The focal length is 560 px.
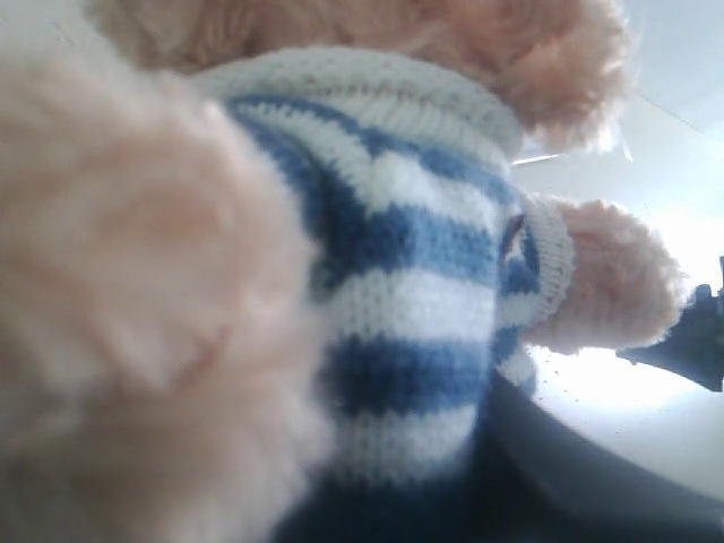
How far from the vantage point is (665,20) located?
96.1 cm

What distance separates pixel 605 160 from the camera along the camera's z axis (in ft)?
2.768

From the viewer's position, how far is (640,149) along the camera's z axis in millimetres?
1004

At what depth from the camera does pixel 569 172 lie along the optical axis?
724mm

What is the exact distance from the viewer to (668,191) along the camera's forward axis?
99.7 cm

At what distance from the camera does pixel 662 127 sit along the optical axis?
3.946 ft

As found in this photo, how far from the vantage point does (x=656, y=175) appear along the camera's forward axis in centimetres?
99.3

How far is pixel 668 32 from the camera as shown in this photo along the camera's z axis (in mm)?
994

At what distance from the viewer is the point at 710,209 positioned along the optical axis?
1156 millimetres
